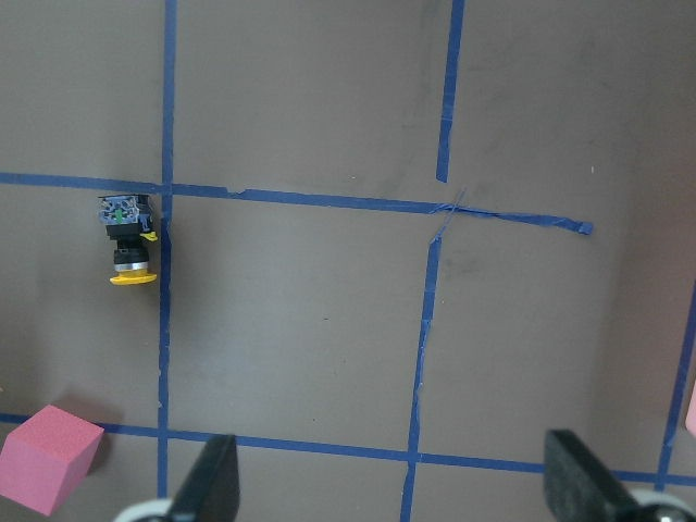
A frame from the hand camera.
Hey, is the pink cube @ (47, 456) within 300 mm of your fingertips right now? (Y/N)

N

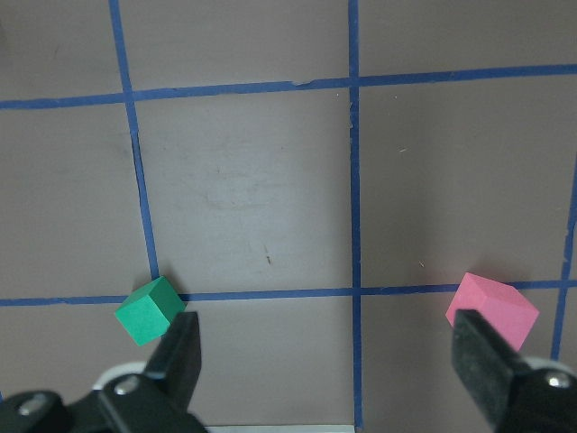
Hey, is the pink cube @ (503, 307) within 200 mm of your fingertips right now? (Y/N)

N

